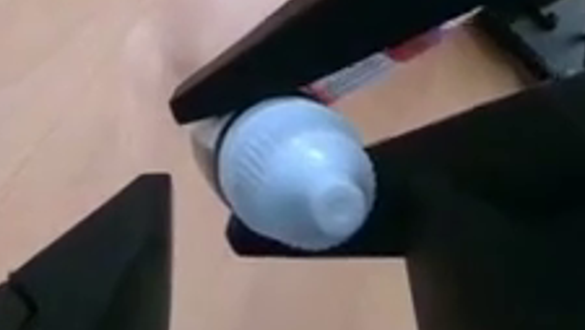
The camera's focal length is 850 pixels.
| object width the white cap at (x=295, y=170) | 0.020 meters |
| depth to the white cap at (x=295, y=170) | 0.106 meters |
